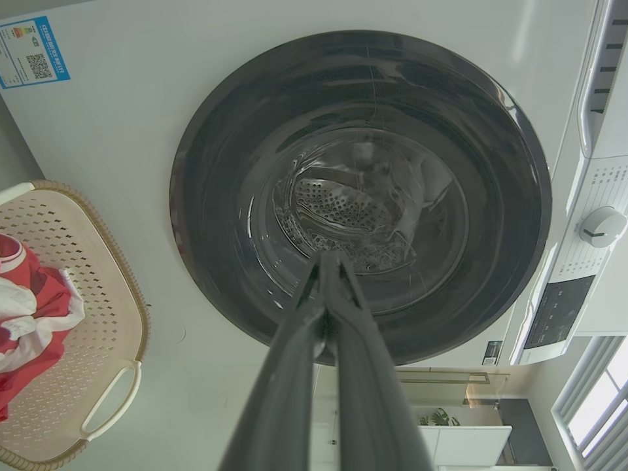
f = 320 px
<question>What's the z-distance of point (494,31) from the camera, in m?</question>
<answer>Maybe 0.308m.</answer>
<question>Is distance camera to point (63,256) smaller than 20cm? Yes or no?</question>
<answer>no</answer>
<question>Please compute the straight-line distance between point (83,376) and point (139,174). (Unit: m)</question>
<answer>Looks like 0.312m.</answer>
